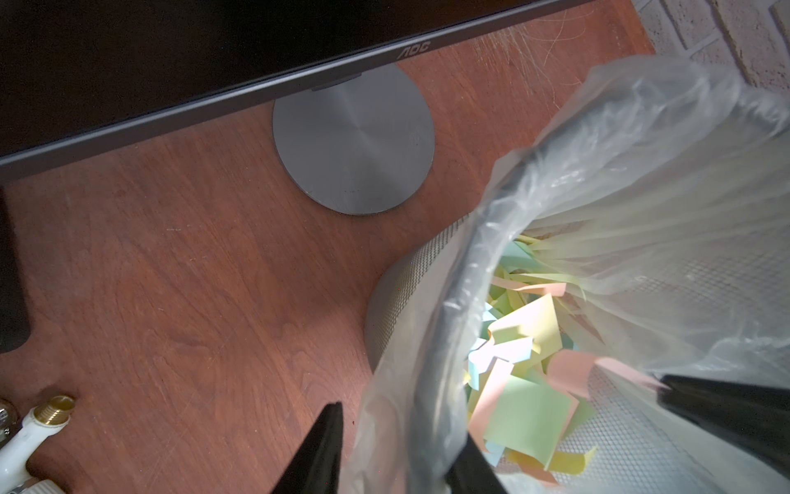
The gap from the gripper tips to the pink sticky note near 503,367 is around 14.6 cm.
